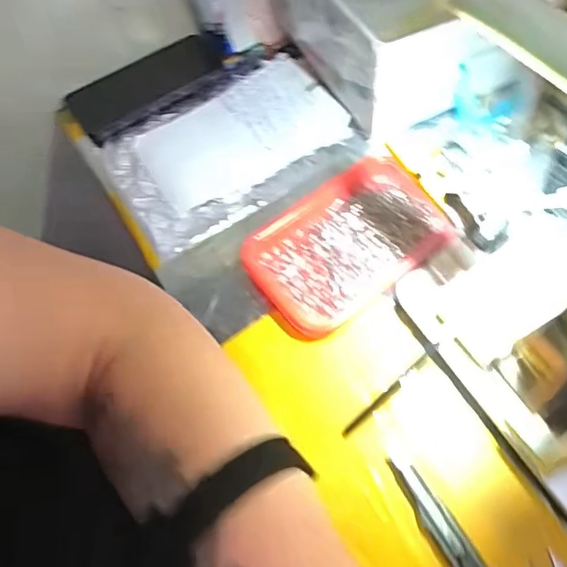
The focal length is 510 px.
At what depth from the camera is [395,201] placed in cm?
42.8

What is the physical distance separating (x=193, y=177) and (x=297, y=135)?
109mm

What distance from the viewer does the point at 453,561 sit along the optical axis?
308mm

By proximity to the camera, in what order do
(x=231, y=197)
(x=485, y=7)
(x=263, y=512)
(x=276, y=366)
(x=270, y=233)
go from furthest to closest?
(x=231, y=197)
(x=270, y=233)
(x=276, y=366)
(x=263, y=512)
(x=485, y=7)

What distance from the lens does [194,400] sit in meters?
0.279

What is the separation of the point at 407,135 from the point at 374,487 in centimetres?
31.4

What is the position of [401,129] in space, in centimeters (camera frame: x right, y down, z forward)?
(11.4, -14.9, 46.9)

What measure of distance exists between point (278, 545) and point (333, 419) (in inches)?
4.70

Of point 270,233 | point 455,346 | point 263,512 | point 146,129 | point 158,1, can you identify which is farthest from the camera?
point 158,1

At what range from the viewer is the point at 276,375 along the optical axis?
1.251 ft

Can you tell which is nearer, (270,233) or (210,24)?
(270,233)

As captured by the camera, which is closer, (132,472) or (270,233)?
(132,472)

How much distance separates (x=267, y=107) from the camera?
0.512 metres

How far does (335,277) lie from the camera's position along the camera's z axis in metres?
0.407

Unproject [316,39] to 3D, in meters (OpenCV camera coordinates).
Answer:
(0.029, -0.222, 0.439)

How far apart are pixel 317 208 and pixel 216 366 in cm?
18.4

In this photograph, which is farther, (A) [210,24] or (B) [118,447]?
(A) [210,24]

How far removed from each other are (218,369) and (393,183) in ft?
0.792

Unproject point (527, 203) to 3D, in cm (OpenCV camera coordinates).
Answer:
(22.9, -7.5, 44.7)

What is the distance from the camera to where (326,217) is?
0.432 metres

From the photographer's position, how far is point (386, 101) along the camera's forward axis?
16.90 inches

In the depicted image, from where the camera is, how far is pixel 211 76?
0.549 m

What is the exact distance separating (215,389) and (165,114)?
1.177ft
